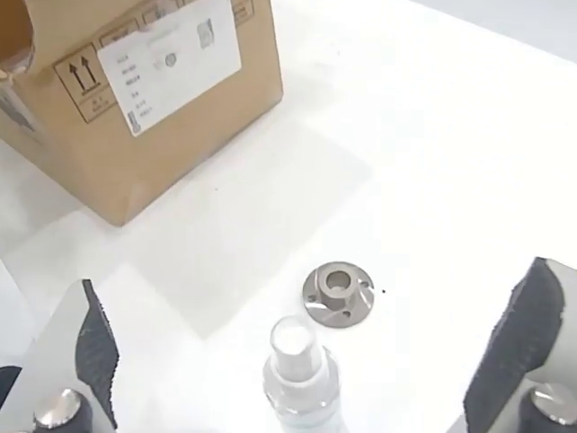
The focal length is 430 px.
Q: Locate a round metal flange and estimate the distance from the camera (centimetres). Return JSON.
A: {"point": [337, 296], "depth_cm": 31.8}
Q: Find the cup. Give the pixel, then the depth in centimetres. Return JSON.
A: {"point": null, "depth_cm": null}
